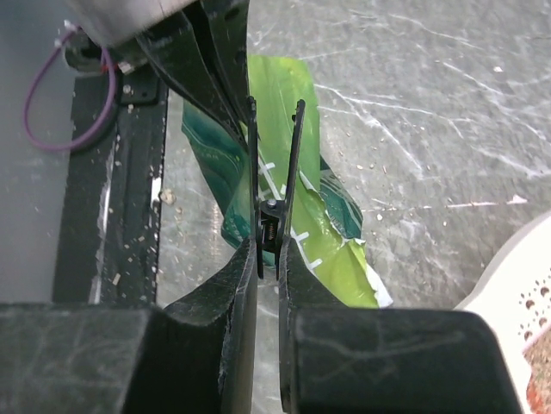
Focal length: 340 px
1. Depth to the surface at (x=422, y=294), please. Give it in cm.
From the viewpoint of this photo, the surface at (x=422, y=294) is 36 cm away.
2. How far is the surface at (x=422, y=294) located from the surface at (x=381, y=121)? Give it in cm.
From the surface at (x=422, y=294) to the surface at (x=381, y=121) it is 21 cm.
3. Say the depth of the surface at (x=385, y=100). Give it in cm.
Measured from the camera, the surface at (x=385, y=100) is 43 cm away.
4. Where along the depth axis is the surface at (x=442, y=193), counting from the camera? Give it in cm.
Relative to the camera, the surface at (x=442, y=193) sits at a depth of 39 cm.
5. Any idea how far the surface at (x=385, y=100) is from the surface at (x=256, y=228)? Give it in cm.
Straight-line distance, the surface at (x=385, y=100) to the surface at (x=256, y=228): 35 cm.
